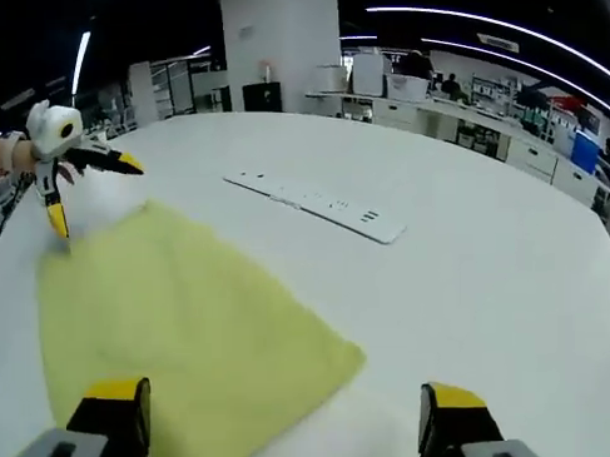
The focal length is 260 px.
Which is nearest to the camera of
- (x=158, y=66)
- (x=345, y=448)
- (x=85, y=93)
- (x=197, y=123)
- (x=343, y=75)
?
(x=345, y=448)

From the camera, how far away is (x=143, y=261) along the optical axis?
237 millimetres

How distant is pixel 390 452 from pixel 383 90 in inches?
93.61

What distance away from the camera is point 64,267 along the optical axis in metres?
0.223

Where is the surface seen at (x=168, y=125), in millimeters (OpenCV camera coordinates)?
(-692, -560, 1176)

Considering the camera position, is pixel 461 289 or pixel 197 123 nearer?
pixel 461 289

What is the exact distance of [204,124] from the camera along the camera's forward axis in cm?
100.1

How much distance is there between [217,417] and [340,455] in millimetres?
73

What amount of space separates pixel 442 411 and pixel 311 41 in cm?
317.2

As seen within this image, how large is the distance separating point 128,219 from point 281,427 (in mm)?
345

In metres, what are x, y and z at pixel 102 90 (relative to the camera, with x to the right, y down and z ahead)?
(-3.990, -3.024, 3.671)

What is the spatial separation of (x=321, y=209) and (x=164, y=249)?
0.188m

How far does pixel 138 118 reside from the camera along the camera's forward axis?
445.6cm

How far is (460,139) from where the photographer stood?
379.8 centimetres

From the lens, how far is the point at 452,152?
0.604 meters

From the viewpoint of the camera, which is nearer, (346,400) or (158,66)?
(346,400)

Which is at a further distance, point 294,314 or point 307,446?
point 294,314

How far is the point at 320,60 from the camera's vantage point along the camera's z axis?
2591 millimetres

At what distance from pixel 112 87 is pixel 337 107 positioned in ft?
15.173

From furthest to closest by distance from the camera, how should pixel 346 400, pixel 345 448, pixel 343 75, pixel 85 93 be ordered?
pixel 85 93
pixel 343 75
pixel 346 400
pixel 345 448

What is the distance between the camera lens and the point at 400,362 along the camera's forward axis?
0.152m

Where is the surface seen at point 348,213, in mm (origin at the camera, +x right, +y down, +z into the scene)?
(53, -18, 314)

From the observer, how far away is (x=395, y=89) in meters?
1.876
